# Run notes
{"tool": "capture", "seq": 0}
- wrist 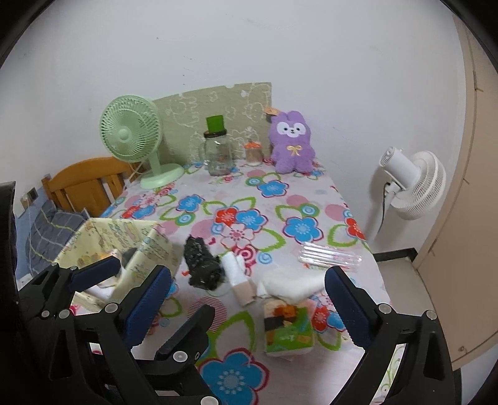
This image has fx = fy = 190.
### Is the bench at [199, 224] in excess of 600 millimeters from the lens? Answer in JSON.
{"result": false}

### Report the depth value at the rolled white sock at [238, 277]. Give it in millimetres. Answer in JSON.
{"result_mm": 272}

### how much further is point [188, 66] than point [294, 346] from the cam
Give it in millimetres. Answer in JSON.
{"result_mm": 329}

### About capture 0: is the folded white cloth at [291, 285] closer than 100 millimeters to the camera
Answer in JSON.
{"result": false}

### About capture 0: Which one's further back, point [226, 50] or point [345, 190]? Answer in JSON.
{"result": "point [345, 190]"}

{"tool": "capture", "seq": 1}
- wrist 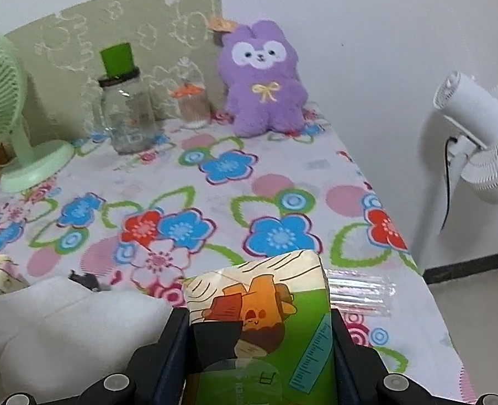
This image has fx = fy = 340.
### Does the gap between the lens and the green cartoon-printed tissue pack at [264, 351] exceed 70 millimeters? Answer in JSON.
{"result": true}

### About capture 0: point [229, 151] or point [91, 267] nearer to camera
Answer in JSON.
{"result": "point [91, 267]"}

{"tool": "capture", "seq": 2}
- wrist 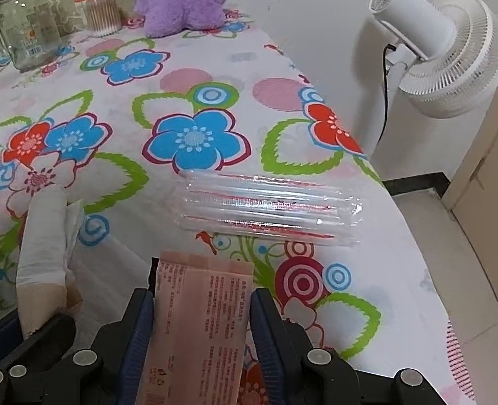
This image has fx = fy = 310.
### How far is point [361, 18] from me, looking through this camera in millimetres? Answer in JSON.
{"result_mm": 586}

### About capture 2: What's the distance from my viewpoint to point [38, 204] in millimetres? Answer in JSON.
{"result_mm": 152}

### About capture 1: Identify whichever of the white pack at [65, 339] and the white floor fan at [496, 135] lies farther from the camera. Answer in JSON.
{"result": "white floor fan"}

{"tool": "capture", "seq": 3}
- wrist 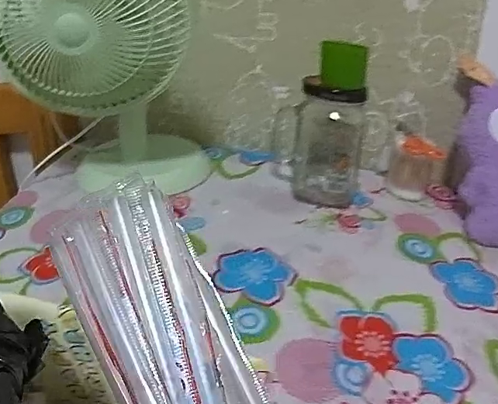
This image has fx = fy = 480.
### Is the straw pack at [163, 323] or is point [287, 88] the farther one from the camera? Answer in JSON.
{"result": "point [287, 88]"}

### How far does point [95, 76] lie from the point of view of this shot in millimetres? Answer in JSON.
{"result_mm": 444}

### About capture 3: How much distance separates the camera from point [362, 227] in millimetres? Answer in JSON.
{"result_mm": 519}

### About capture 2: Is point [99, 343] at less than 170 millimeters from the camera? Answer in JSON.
{"result": true}

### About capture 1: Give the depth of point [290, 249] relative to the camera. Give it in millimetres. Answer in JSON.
{"result_mm": 337}

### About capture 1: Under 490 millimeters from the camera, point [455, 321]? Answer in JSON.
{"result": false}

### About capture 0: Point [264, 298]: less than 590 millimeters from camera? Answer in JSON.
{"result": true}

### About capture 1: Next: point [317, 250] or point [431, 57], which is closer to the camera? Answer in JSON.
{"result": "point [317, 250]"}

